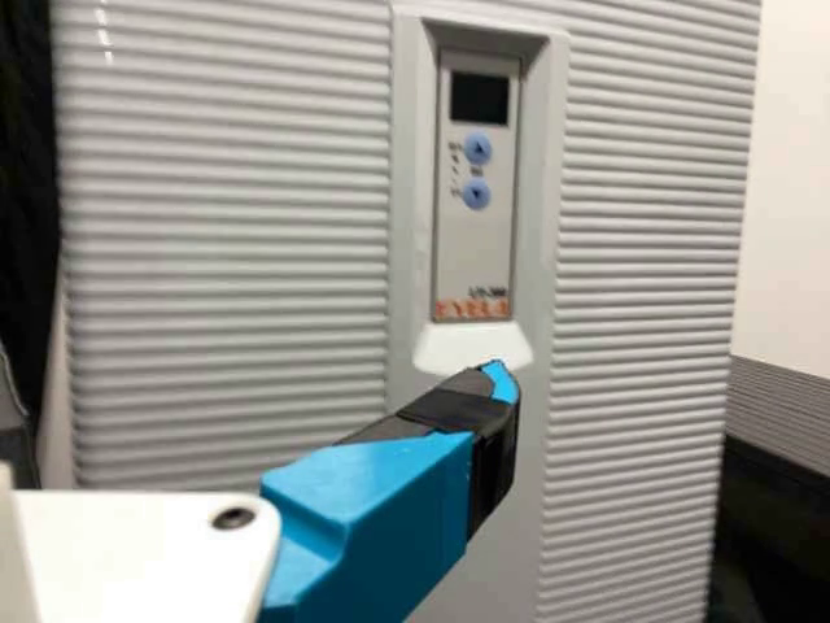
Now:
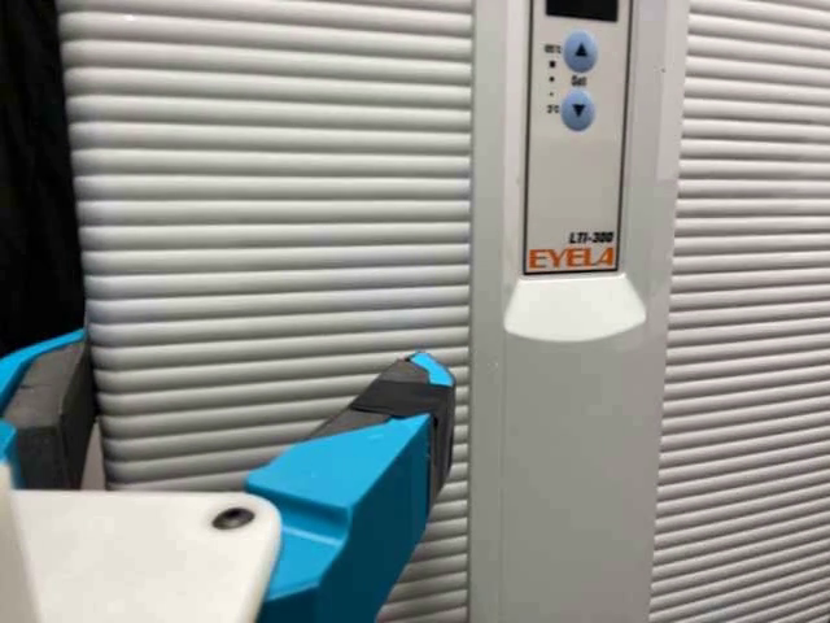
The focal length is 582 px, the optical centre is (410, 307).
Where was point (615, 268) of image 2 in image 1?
[508, 317]
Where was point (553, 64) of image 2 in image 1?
[455, 158]
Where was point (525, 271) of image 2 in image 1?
[434, 318]
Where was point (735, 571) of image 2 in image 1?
[613, 573]
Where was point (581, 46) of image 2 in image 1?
[478, 144]
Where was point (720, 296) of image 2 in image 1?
[594, 342]
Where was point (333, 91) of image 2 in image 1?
[280, 177]
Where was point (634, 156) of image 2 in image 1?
[522, 230]
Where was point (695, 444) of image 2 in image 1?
[575, 463]
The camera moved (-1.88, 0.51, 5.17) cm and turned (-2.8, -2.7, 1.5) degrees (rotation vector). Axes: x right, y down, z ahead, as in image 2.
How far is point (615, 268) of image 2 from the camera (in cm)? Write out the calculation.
Same point in image 1: (508, 317)
Lens distortion: small
With the camera's turn undone = (508, 317) rotated by (2.8, 2.7, -1.5) degrees = (536, 286)
Shift in x = 536 - 615 = -79 px
Pixels from centre = 536 - 410 = 126 px
Depth = (focal length · move right - pixels from centre · move ahead) / shift = (582 · (-1.88) - 126 · 5.17) / (-79) = (-1094.16 - 651.42) / (-79) = -1745.58 / (-79) = 22.1 cm
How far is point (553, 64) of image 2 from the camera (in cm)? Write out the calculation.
Same point in image 1: (455, 158)
Lens distortion: small
With the camera's turn undone = (455, 158) rotated by (2.8, 2.7, -1.5) degrees = (479, 125)
Shift in x = 479 - 553 = -74 px
Pixels from centre = 479 - 410 = 69 px
Depth = (focal length · move right - pixels from centre · move ahead) / shift = (582 · (-1.88) - 69 · 5.17) / (-74) = (-1094.16 - 356.73) / (-74) = -1450.89 / (-74) = 19.6 cm
